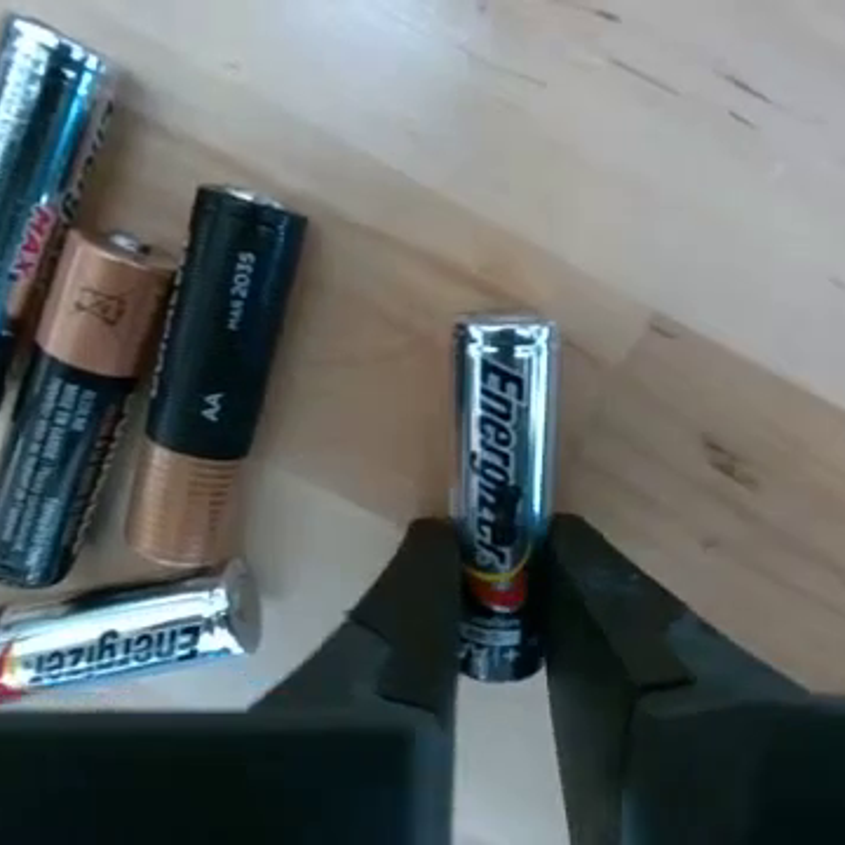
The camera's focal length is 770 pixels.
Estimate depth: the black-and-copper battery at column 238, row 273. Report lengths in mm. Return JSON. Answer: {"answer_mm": 89}
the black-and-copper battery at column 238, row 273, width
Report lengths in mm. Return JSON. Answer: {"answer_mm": 13}
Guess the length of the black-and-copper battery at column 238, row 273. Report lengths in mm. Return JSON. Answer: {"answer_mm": 48}
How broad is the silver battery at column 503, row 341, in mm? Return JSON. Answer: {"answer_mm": 12}
